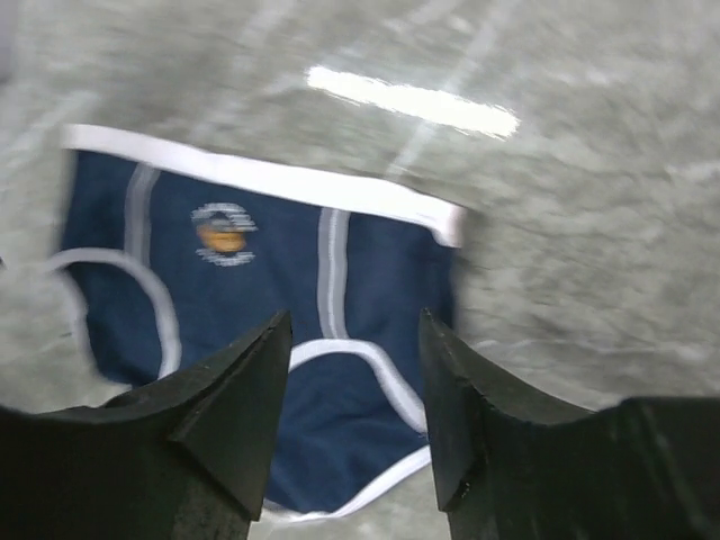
Find the left/right offset of the underwear located at x=258, y=282 relative to the tips of the gripper.
Answer: left by 5.6 cm
How far in front of the end effector tip, along its axis, is the underwear located at x=258, y=282?
Answer: 6.9 cm
